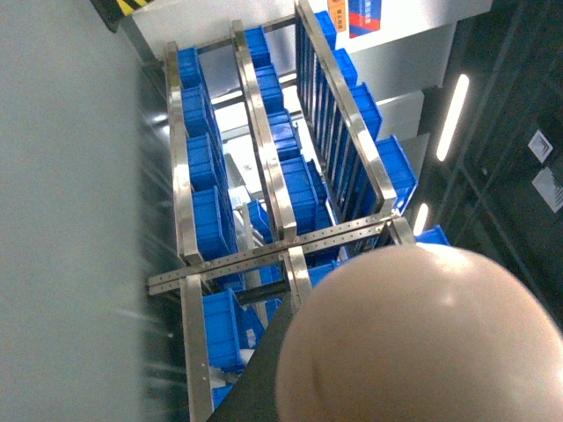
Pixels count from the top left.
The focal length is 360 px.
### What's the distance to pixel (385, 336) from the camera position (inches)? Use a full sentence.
The distance between the lens and pixel (385, 336) is 3.0 inches.

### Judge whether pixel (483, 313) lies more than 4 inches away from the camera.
No

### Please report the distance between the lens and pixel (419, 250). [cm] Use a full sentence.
In camera coordinates, pixel (419, 250) has a depth of 9.2 centimetres.

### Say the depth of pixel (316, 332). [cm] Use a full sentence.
Pixel (316, 332) appears at a camera distance of 8.5 centimetres.

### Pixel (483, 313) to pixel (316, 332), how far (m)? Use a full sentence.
The estimated distance from pixel (316, 332) to pixel (483, 313) is 0.037 metres.

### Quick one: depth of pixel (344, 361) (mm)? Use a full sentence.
From where the picture was taken, pixel (344, 361) is about 76 millimetres away.

